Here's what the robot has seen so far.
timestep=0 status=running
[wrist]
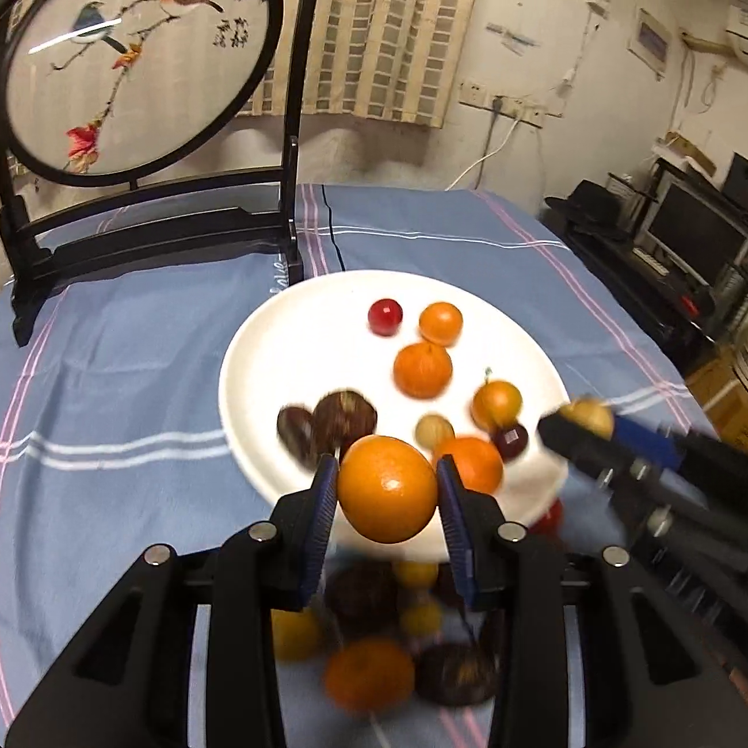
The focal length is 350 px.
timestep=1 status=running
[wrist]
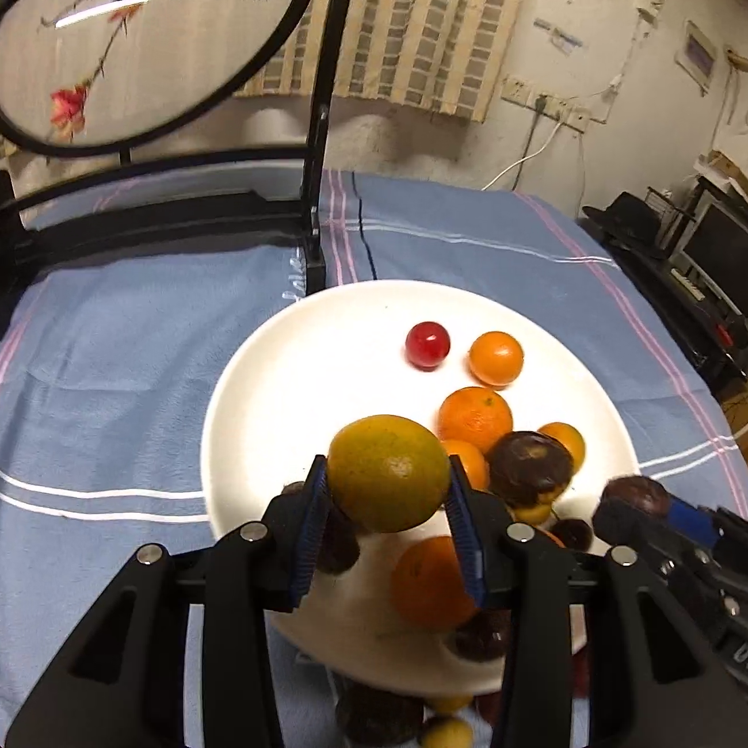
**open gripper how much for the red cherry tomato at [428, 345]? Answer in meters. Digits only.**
0.029

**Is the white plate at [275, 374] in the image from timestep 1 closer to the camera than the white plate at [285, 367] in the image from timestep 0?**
Yes

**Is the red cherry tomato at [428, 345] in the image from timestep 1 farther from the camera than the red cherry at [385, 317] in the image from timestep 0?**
No

